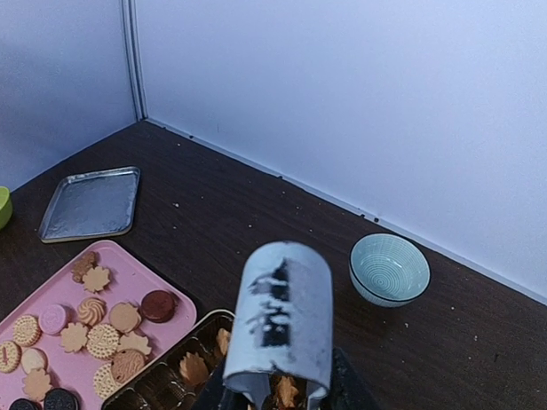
Q1. how far away is point (378, 115) from the camera in this shot
A1. around 433mm

Q2. Find out if point (224, 392) is farther than 100mm from the camera
A2. no

Q3. From the camera's viewpoint, is point (265, 198) closer in than point (382, 240)?
A3. no

Q4. How far from the camera would you say point (372, 350) is?
A4. around 328mm

Q5. Could you estimate how far point (130, 215) is from the camera?
A5. around 477mm

